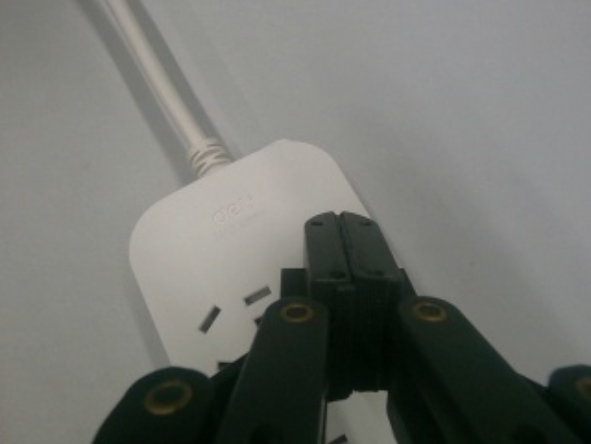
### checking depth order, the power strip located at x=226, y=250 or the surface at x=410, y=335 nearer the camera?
The surface at x=410, y=335.

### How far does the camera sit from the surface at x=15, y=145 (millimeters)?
160 millimeters.

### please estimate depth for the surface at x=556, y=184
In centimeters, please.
15 centimeters.

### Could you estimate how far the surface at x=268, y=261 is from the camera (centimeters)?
11 centimeters.

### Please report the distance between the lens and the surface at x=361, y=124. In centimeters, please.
16 centimeters.

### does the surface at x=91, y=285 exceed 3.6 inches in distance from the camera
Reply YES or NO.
YES.

